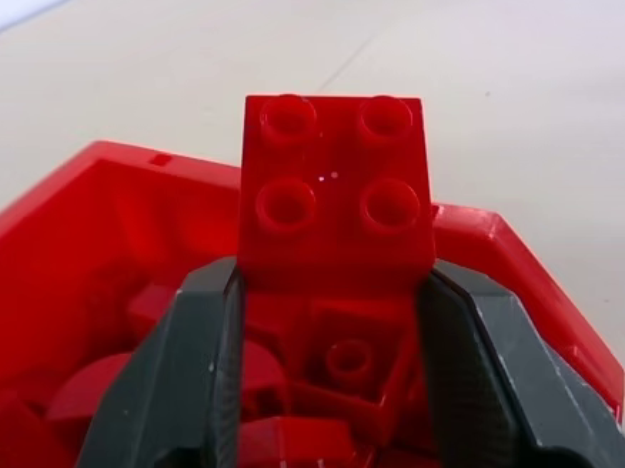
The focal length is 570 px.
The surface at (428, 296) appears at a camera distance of 9.3 cm.
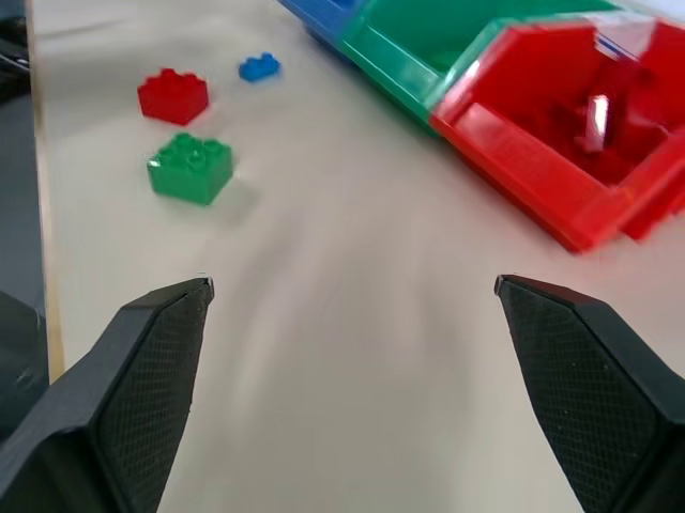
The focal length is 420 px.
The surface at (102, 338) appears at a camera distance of 6.8 cm.
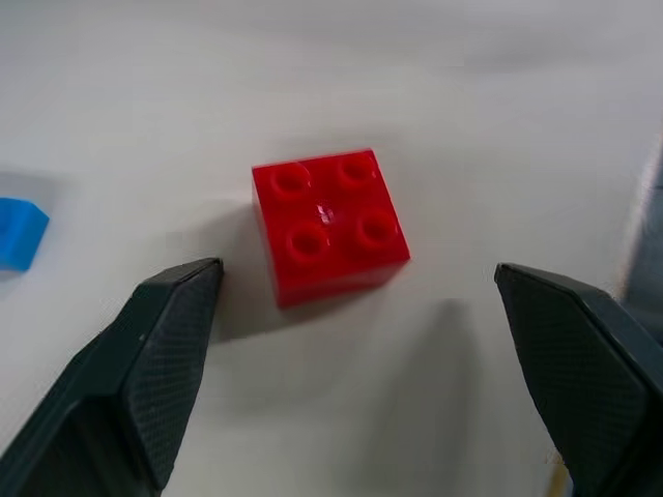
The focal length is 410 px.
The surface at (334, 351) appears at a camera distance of 10.4 cm.
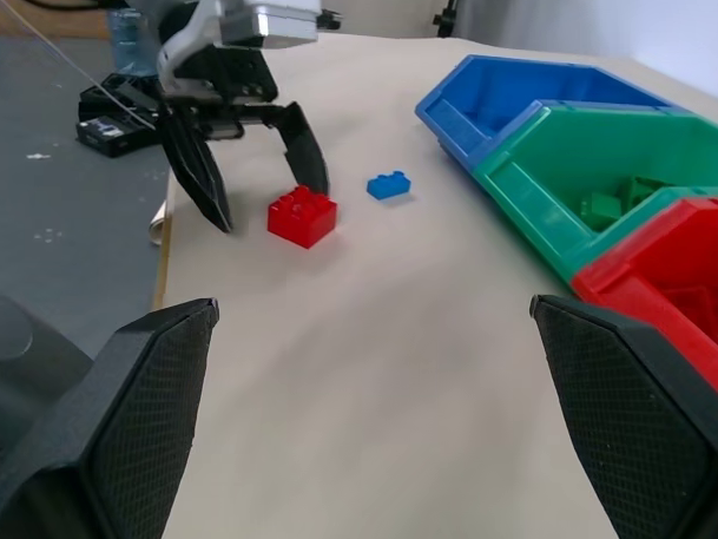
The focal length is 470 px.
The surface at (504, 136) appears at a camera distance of 32.3 cm.
